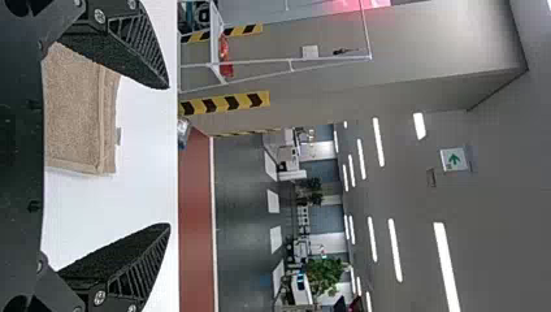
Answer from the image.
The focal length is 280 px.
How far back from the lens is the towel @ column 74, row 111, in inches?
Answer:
It's 13 inches away.
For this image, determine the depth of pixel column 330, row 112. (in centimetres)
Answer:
Roughly 259 centimetres.
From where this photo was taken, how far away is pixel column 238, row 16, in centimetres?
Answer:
Roughly 238 centimetres.
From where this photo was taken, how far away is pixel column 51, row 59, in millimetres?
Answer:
Estimated at 300 millimetres.
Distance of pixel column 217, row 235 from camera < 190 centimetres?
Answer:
no
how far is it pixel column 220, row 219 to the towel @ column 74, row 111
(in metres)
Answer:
3.10 metres or so.
